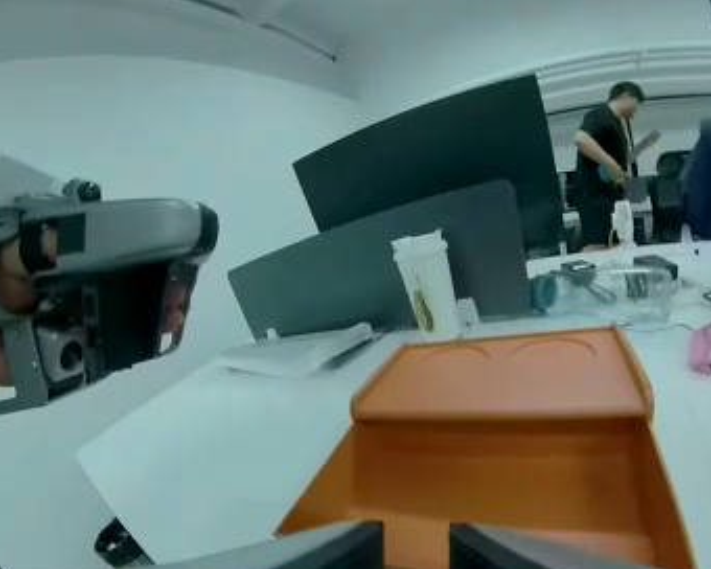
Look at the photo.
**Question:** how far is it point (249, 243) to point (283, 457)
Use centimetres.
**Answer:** 184.8

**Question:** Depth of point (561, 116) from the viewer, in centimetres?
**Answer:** 269.2

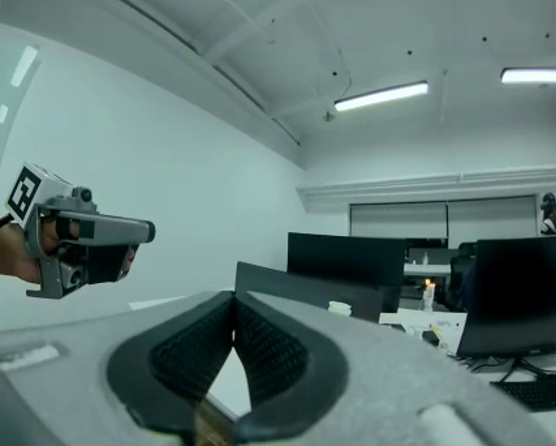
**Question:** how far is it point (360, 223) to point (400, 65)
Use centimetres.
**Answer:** 266.4

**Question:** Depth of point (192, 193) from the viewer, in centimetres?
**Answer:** 180.6

